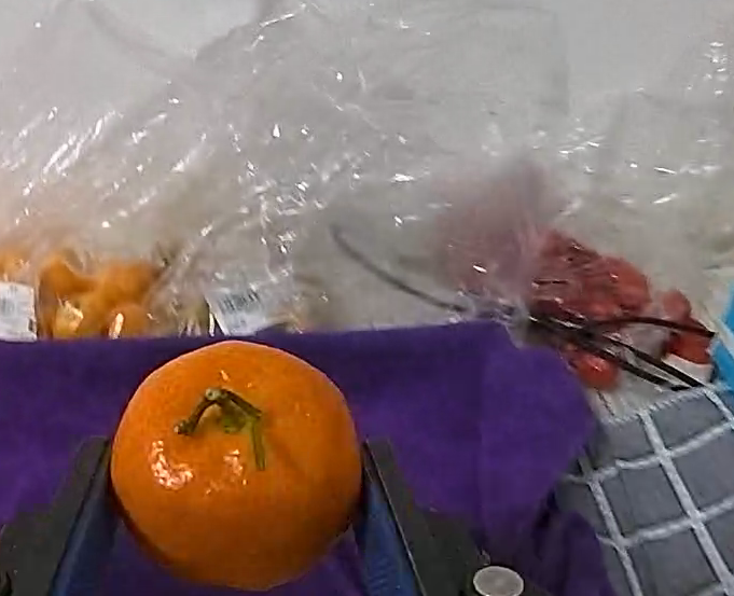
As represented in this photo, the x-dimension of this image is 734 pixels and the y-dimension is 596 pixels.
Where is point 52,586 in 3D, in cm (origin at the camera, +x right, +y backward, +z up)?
(-3.8, -7.1, -3.7)

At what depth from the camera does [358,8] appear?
412 mm

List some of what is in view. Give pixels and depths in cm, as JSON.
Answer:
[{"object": "large mandarin", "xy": [237, 460], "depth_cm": 9.7}, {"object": "purple cloth", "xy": [439, 405], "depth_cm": 33.1}]

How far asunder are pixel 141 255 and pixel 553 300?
254 mm

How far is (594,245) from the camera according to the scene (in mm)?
412

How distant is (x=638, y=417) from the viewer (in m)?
0.315

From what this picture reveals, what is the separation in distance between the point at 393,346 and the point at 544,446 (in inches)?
3.93

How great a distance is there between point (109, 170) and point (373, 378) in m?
0.208

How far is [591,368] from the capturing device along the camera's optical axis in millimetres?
347

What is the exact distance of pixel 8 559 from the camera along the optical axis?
0.075m

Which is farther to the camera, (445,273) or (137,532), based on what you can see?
(445,273)

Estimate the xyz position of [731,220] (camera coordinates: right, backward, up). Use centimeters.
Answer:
(26.6, -42.7, 5.3)

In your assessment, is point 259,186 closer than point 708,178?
Yes

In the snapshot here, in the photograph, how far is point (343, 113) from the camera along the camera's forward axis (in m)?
0.311

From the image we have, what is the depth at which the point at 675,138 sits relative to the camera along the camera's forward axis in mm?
396

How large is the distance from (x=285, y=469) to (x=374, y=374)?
0.795ft

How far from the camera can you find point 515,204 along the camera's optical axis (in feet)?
1.038

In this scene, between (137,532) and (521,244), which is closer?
(137,532)
